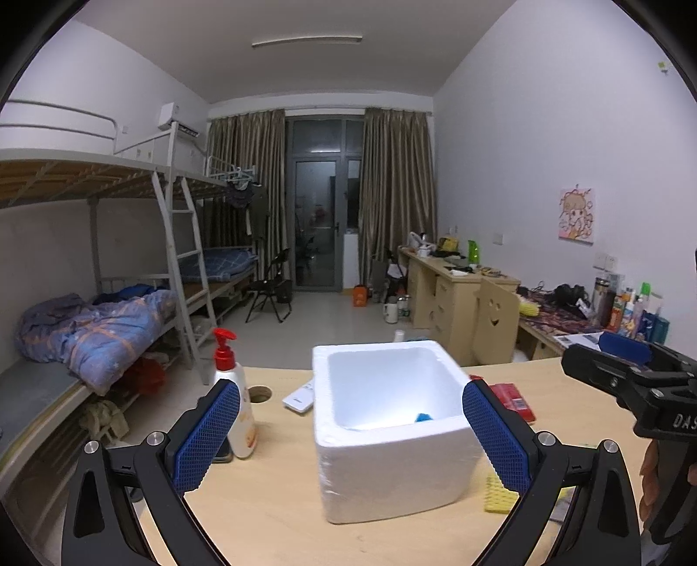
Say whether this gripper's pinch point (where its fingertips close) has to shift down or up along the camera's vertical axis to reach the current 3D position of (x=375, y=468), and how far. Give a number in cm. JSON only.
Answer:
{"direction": "down", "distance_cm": 11.2}

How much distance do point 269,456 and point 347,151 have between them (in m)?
3.90

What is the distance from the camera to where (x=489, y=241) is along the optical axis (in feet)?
6.95

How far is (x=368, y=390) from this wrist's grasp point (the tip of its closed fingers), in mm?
252

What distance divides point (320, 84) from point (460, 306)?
3.50 metres

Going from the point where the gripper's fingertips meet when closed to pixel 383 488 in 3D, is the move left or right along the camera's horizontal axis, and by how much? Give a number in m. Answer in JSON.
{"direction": "right", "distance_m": 0.033}

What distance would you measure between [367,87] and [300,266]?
9.473ft

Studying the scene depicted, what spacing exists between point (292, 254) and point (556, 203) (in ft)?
10.82

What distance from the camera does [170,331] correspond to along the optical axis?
191.3 centimetres

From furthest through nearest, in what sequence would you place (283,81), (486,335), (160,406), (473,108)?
(283,81)
(473,108)
(160,406)
(486,335)

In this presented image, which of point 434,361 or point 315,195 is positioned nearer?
point 434,361

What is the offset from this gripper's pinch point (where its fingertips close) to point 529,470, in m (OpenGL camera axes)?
(0.053, -0.015, 0.076)

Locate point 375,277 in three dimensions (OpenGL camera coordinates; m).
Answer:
(0.304, 0.318, -3.281)

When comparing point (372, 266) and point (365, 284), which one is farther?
point (365, 284)

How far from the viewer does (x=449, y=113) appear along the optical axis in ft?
8.53

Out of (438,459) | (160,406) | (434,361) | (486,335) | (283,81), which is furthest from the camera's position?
(283,81)

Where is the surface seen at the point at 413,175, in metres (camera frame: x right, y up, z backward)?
(0.871, 1.777, -3.363)

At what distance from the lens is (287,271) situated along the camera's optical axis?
3.73 m

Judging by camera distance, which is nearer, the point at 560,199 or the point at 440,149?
the point at 560,199

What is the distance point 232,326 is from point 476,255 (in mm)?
2554

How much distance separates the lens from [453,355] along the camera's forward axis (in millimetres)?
1806

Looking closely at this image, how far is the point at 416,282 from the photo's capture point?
102.64 inches

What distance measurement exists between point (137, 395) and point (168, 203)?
1.27 meters

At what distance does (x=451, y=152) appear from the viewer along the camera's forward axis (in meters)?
2.75

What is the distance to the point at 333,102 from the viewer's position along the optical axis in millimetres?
3052

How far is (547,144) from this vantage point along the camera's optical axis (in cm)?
114.8

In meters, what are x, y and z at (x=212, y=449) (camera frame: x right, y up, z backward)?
(-0.050, -0.053, -0.077)
